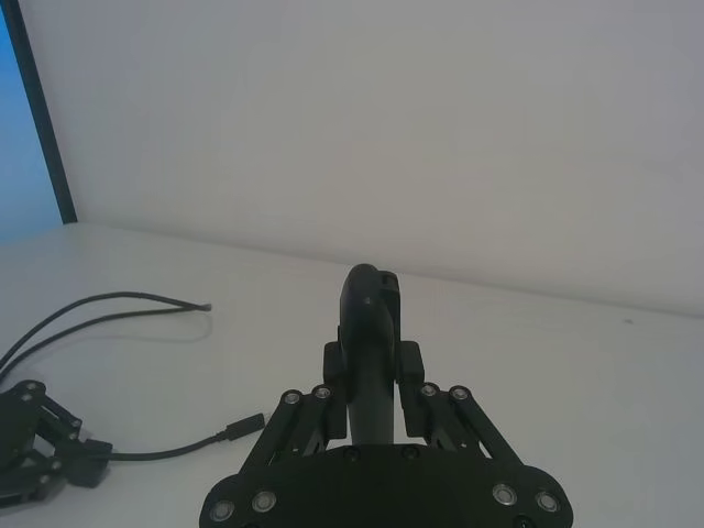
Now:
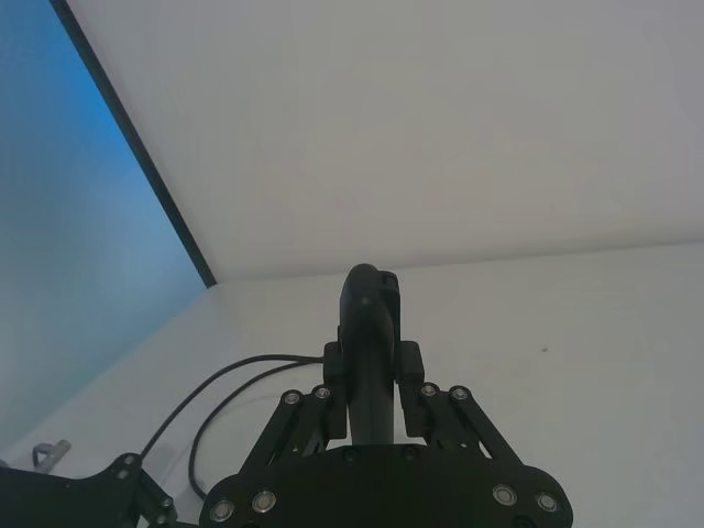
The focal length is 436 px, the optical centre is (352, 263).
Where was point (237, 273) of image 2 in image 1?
[103, 217]
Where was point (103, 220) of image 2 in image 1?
out of view
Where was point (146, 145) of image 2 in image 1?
[34, 47]
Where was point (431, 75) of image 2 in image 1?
[351, 83]
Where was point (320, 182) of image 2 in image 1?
[220, 148]
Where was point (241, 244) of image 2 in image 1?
[117, 188]
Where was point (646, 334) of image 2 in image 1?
[463, 353]
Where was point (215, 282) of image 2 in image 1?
[75, 220]
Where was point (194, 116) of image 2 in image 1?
[102, 36]
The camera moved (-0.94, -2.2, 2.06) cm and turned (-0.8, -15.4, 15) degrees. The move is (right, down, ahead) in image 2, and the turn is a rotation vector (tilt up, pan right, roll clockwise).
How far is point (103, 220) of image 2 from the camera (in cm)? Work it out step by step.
Match in image 1: out of view, so can't triangulate
Depth by eye ≈ 65.5 cm
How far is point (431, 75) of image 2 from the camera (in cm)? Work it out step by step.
Match in image 1: (351, 83)
Lens distortion: small
With the camera's turn undone = (351, 83) rotated by (0.8, 15.4, -15) degrees = (420, 63)
Disparity in y = 63 − 75 = -12 px
Pixels from centre = 63 − 263 = -200 px
Depth = (focal length × move down − pixels from centre × move ahead) ÷ disparity = (436 × (-2.2) − (-200) × 2.06) ÷ (-12) = (-959.2 − (-412)) ÷ (-12) = -547.2 ÷ (-12) = 45.6 cm
